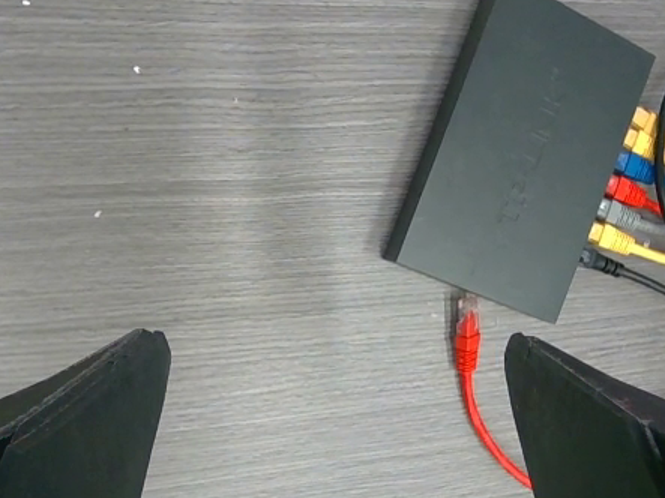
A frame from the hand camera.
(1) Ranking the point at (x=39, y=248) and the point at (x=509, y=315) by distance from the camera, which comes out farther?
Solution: When the point at (x=39, y=248) and the point at (x=509, y=315) are compared by camera distance, the farther is the point at (x=509, y=315).
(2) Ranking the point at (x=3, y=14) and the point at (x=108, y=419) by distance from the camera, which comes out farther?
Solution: When the point at (x=3, y=14) and the point at (x=108, y=419) are compared by camera distance, the farther is the point at (x=3, y=14).
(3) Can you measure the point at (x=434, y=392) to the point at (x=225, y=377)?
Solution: distance from the point at (x=434, y=392) to the point at (x=225, y=377) is roughly 11.7 centimeters
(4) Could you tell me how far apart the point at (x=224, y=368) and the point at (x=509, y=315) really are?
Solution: The Euclidean distance from the point at (x=224, y=368) to the point at (x=509, y=315) measures 16.4 centimeters.
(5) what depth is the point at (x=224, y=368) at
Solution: From the viewpoint of this photo, the point at (x=224, y=368) is 30.7 centimeters away.
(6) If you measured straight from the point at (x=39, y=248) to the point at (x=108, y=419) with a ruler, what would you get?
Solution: The real-world distance between the point at (x=39, y=248) and the point at (x=108, y=419) is approximately 20.3 centimeters.
